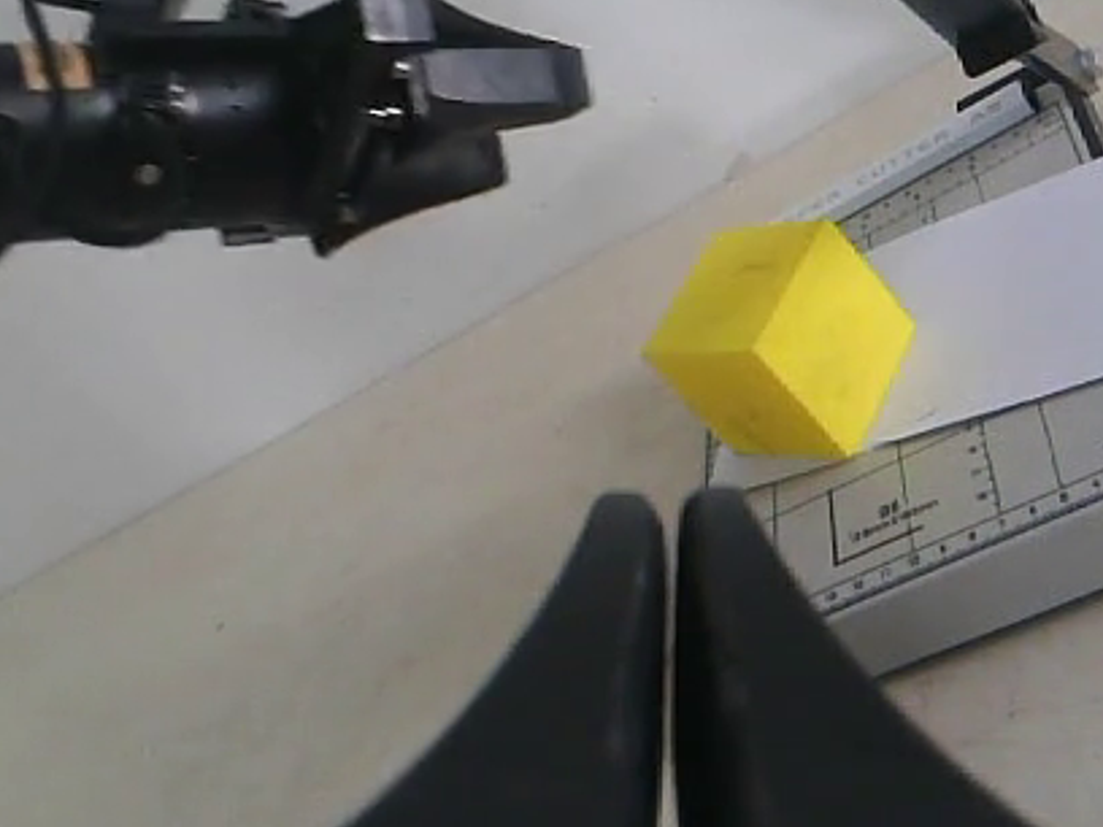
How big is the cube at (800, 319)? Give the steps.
Real size ≈ 8.9 cm
Edges: (725, 443), (847, 242)
Apparent size = √((847 - 725)² + (443 - 242)²) = 235 px
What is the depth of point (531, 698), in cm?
8.2
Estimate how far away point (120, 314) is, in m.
0.830
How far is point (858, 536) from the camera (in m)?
0.433
